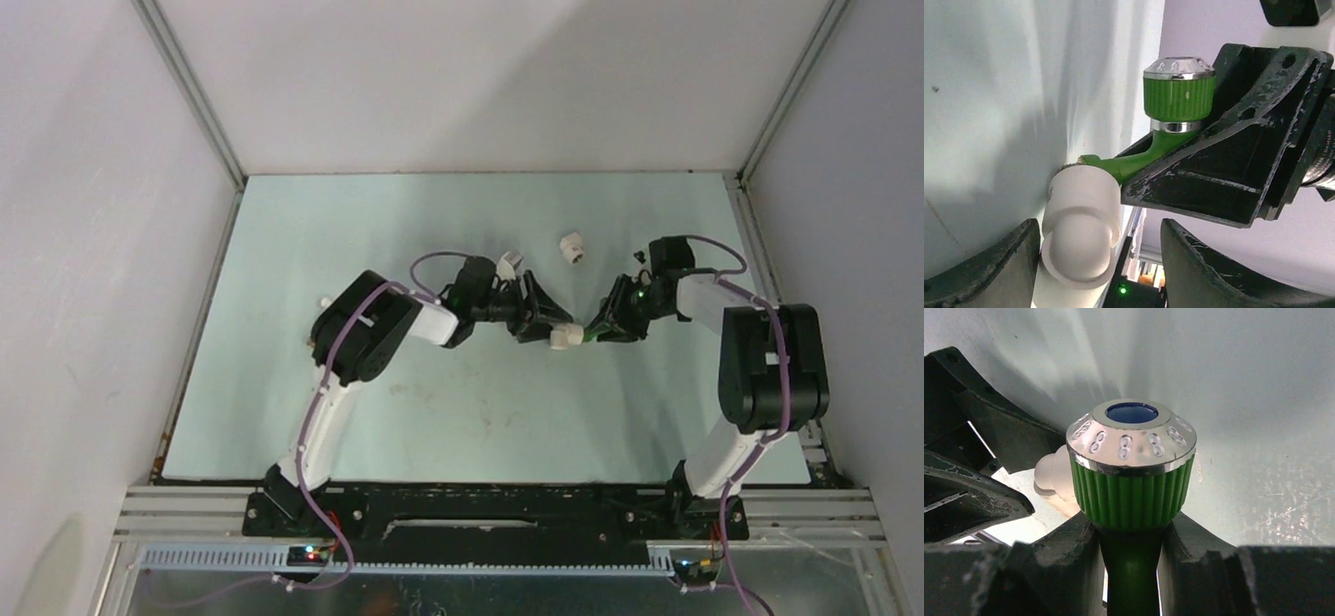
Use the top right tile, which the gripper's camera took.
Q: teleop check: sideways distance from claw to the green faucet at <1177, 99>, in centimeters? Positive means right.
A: +3.9
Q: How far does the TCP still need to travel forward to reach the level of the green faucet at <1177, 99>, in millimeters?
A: 59
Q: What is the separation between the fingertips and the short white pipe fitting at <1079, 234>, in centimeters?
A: 1.4
